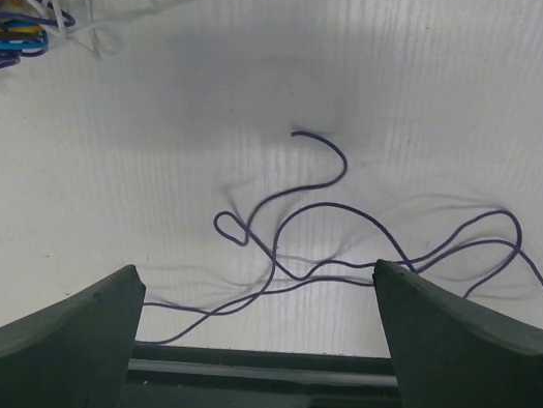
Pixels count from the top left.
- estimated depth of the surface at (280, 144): 7.5 inches
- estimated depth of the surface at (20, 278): 9.5 inches
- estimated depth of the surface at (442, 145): 7.4 inches
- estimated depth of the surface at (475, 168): 7.5 inches
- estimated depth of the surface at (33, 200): 8.4 inches
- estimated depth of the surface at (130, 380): 11.0 inches
